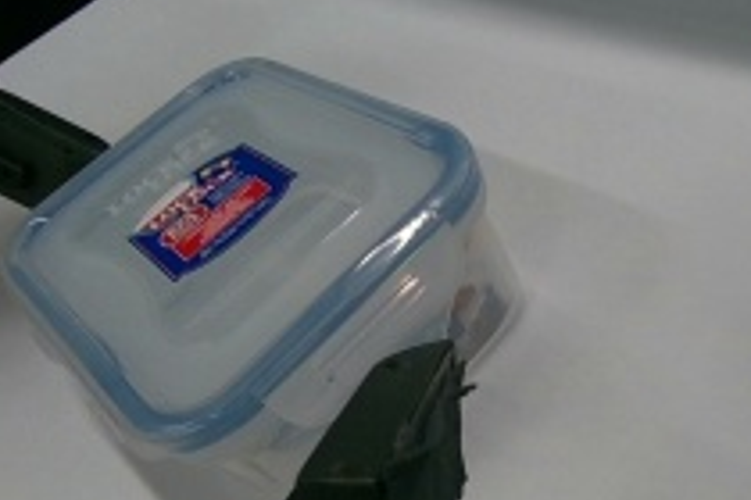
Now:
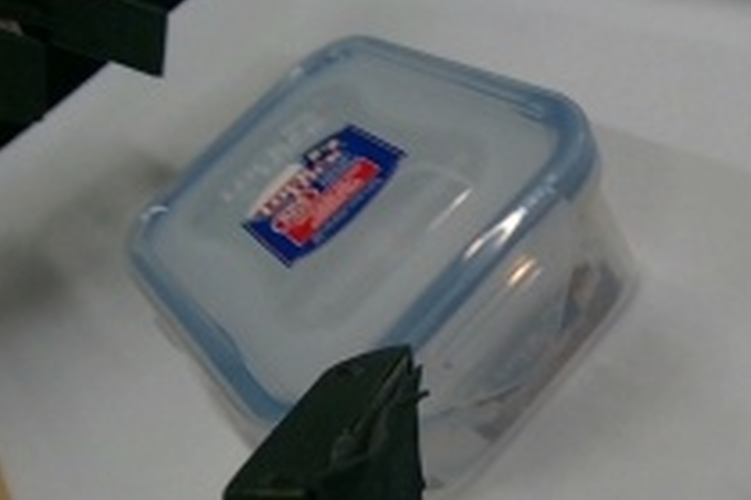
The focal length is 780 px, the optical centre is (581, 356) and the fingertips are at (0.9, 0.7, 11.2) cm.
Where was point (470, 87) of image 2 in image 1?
[361, 113]
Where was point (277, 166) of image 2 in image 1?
[167, 182]
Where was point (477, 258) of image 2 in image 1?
[362, 277]
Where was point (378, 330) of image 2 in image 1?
[263, 344]
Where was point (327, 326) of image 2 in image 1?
[211, 340]
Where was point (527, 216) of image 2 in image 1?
[413, 237]
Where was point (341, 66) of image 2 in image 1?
[237, 86]
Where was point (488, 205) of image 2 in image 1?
[375, 226]
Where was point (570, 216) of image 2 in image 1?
[454, 238]
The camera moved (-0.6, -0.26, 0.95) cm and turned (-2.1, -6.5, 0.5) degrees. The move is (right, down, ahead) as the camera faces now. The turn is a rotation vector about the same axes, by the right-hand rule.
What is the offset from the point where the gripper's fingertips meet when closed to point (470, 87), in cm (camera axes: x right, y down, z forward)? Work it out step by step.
Same point in image 1: (361, 113)
Lens distortion: small
Without the rotation = (361, 113) rotated by (2.1, 6.5, -0.5) degrees = (450, 89)
Disparity in x = 450 - 470 = -20 px
Pixels from centre = 450 - 581 = -131 px
Depth = (focal length * move right - pixels from centre * move ahead) / disparity = (780 * (-0.6) - (-131) * 0.95) / (-20) = (-468 - (-124.45)) / (-20) = -343.55 / (-20) = 17.2 cm
Right of the camera = (x - centre x) * depth / focal length = (470 - 581) * 17.2 / 780 = -2.4 cm
Down from the camera = (y - centre y) * depth / focal length = (87 - 356) * 17.2 / 780 = -5.9 cm
From the fingertips = (right, down, depth) - fingertips = (-2.4, -5.9, 17.2) - (0.9, 0.7, 11.2) = (-3.3, -6.6, 6.0) cm
Between the fingers? no
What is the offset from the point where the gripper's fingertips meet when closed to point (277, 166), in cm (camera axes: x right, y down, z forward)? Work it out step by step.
Same point in image 1: (167, 182)
Lens distortion: small
Without the rotation = (167, 182) rotated by (2.1, 6.5, -0.5) degrees = (270, 165)
Disparity in x = 270 - 277 = -7 px, too small to triangulate
Estimated depth: about 19.7 cm
Right of the camera = (x - centre x) * depth / focal length = (277 - 581) * 19.7 / 780 = -7.7 cm
Down from the camera = (y - centre y) * depth / focal length = (166 - 356) * 19.7 / 780 = -4.8 cm
From the fingertips = (right, down, depth) - fingertips = (-7.7, -4.8, 19.7) - (0.9, 0.7, 11.2) = (-8.6, -5.5, 8.5) cm
Between the fingers? no
